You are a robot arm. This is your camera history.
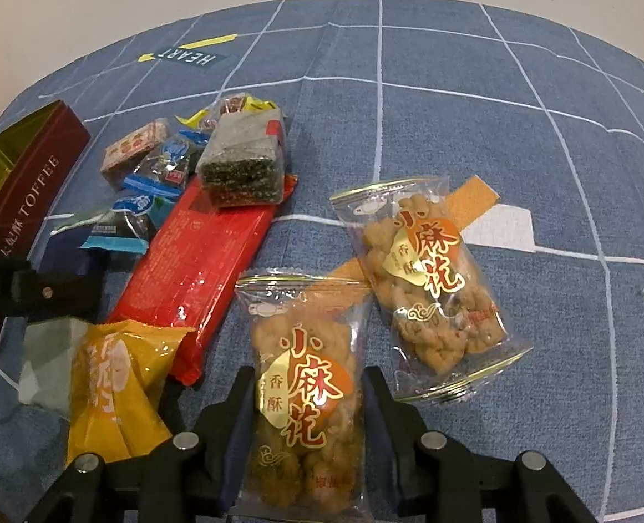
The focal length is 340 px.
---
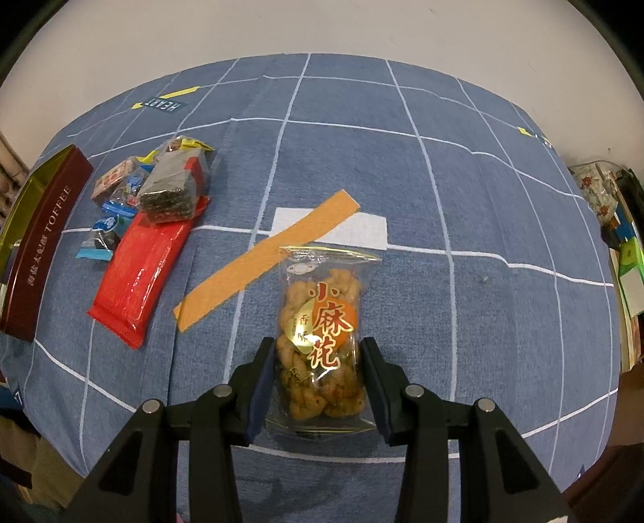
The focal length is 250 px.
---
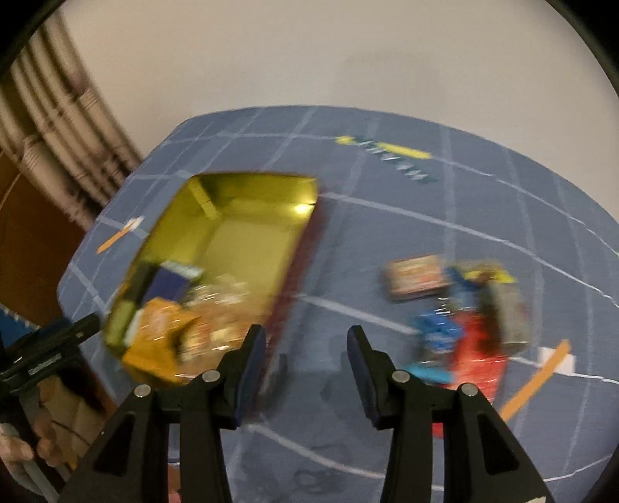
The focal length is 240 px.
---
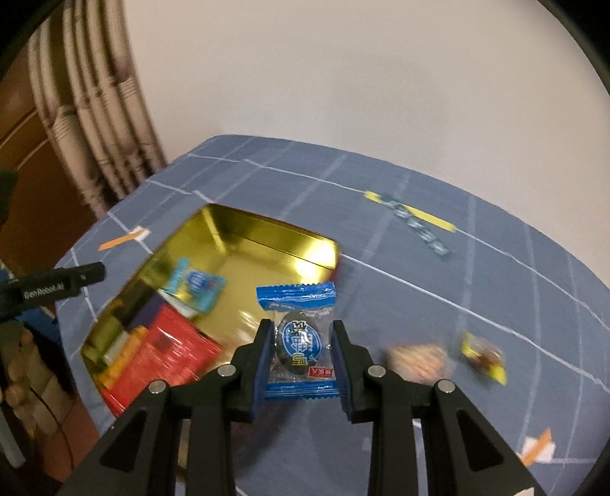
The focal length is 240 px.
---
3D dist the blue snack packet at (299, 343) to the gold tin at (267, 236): 16.7cm
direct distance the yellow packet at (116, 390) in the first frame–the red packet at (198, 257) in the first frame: 7.1cm
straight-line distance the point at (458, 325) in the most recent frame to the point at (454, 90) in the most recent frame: 33.6cm
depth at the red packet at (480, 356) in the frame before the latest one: 14.6cm
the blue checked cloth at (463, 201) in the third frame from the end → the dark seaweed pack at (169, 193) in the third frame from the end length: 20.8cm
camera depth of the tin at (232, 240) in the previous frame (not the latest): 26.2cm
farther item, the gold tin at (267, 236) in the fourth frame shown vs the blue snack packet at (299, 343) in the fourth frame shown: The gold tin
